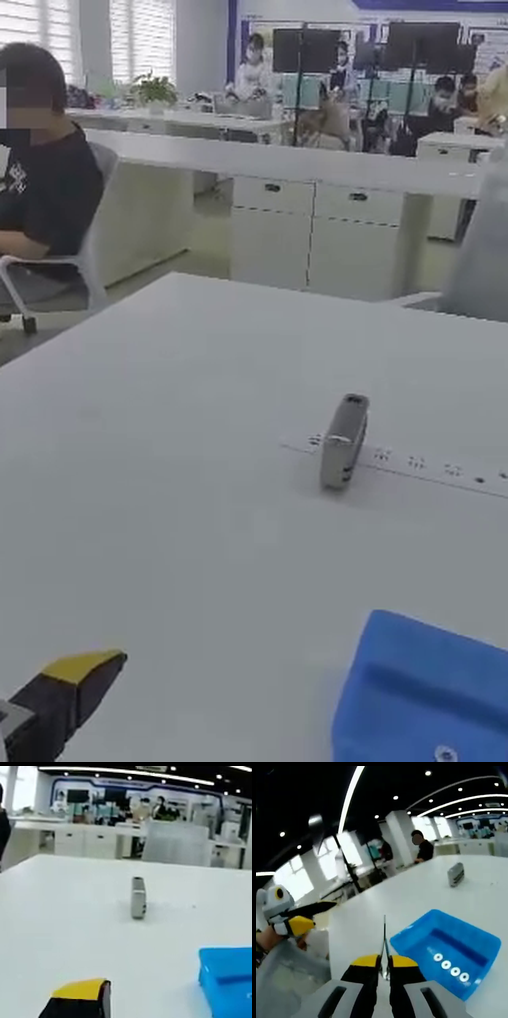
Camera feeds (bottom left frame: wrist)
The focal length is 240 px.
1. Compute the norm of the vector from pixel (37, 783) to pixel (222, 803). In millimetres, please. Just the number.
4844
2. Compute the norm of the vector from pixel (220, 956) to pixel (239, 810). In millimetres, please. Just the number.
4746
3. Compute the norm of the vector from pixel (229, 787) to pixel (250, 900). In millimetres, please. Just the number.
4520
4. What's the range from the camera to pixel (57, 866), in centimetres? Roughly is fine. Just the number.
95
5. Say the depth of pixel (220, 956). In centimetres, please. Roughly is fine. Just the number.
32
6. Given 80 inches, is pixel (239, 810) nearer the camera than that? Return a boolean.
false
